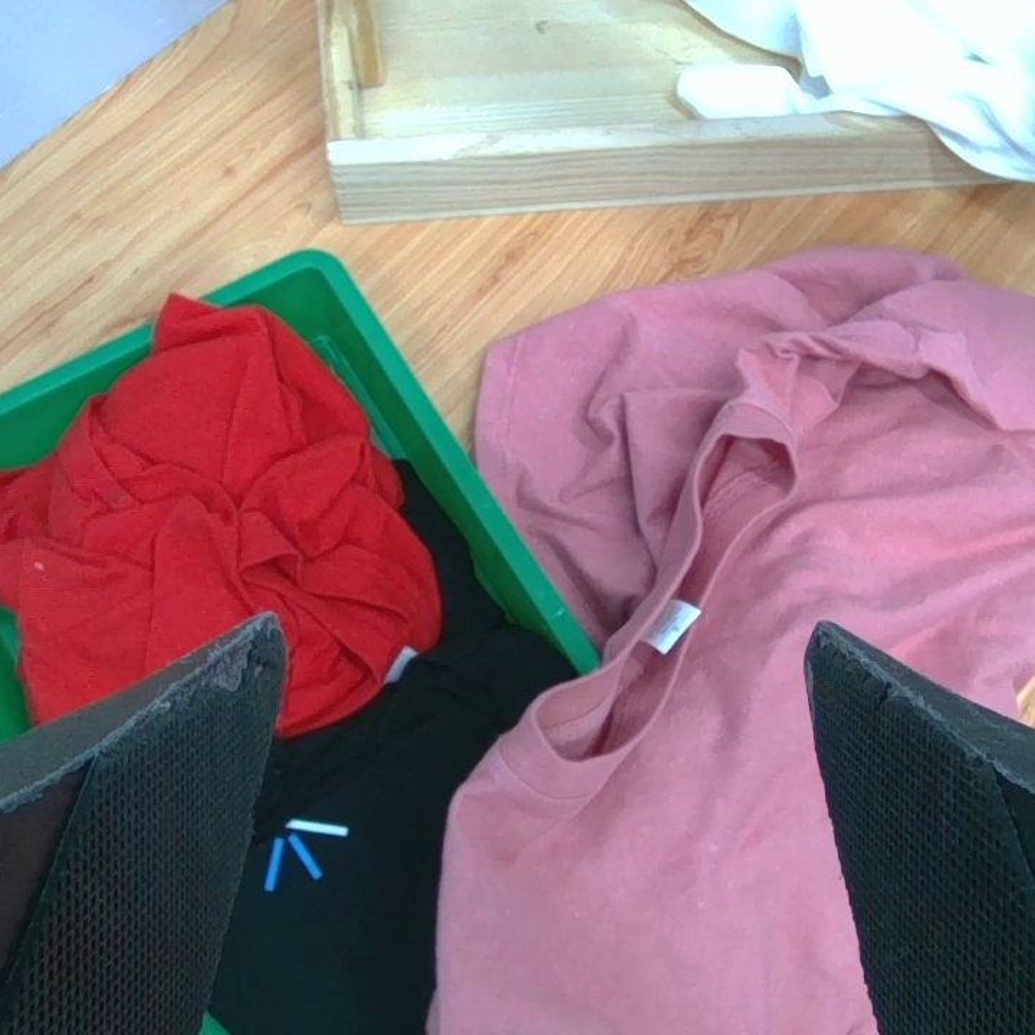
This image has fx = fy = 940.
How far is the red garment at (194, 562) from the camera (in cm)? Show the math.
Actual size: about 19.9 cm
Edge pixels: (28, 705), (364, 417)
Size in pixels = sqrt((364 - 28)^2 + (705 - 417)^2) = 443 px
Depth = focal length * actual size / size in pixels = 940 * 19.9 / 443 = 42.2 cm
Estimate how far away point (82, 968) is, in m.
0.086
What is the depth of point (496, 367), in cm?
51.2
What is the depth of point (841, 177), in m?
0.568
